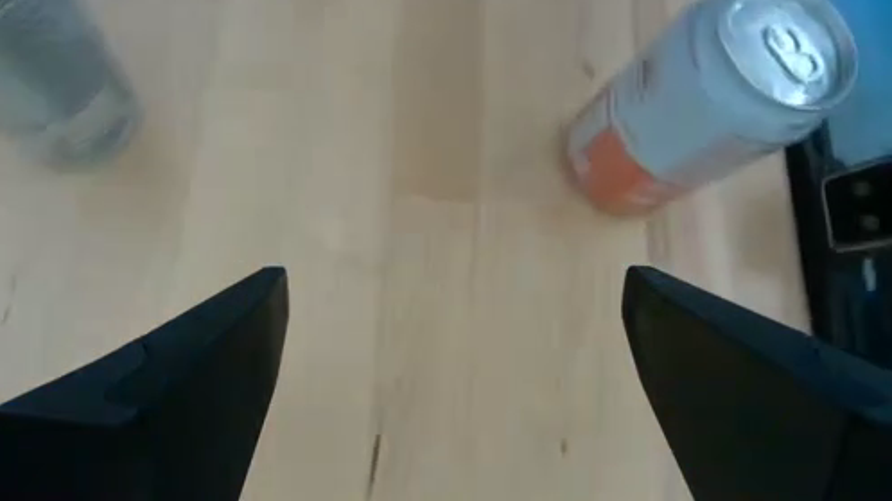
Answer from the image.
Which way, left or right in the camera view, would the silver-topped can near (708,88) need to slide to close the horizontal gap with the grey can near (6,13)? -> left
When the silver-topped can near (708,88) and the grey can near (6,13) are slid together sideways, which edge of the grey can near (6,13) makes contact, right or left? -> right
